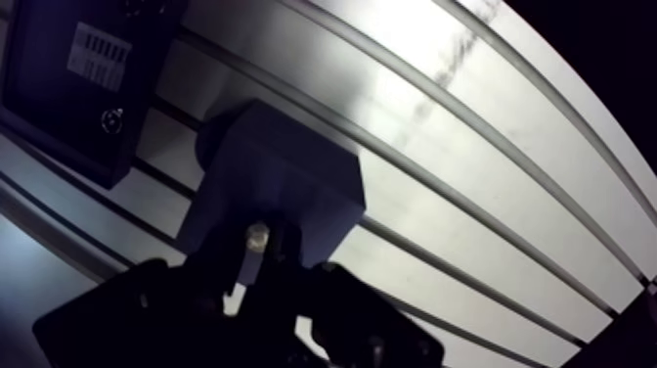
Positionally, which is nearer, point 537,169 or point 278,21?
point 278,21

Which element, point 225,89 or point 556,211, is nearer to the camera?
point 225,89

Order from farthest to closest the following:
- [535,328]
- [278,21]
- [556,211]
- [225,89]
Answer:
1. [535,328]
2. [556,211]
3. [225,89]
4. [278,21]

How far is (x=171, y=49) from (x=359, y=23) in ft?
0.39

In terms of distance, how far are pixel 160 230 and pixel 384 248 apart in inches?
6.78

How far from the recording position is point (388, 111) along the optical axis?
0.22 metres

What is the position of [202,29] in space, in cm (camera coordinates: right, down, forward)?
(-7.4, -10.0, 20.4)

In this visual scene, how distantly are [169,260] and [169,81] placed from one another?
145 mm

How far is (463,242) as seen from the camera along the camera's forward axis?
0.26 m

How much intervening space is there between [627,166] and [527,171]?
0.322 feet

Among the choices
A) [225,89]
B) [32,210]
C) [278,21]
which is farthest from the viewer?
[32,210]

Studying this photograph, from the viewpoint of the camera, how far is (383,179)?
244 mm

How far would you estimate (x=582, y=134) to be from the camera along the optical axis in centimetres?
22.0

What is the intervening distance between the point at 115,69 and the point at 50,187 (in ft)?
0.45

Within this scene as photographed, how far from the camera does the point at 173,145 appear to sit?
0.24 m

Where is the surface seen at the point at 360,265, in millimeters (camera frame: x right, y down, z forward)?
(27, 53, 277)

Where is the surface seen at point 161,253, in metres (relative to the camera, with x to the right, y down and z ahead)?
(-0.133, 0.049, 0.283)

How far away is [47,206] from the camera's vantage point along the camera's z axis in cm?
27.3

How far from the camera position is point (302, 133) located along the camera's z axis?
0.21 m

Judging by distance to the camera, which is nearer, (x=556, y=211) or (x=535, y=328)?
(x=556, y=211)

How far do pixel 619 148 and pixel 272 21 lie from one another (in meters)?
0.27

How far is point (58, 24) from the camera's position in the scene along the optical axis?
0.19 meters

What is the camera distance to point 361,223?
0.872 ft
